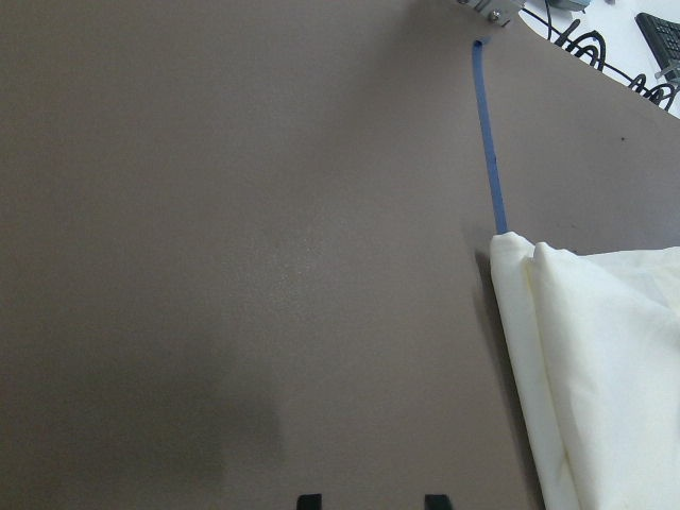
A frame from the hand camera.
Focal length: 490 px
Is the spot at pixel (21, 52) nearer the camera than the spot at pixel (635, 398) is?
yes
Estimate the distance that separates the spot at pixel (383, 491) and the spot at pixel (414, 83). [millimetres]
Best guess: 243mm.
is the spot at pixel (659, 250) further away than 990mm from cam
no
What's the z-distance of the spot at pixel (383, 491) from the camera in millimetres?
212mm or so.
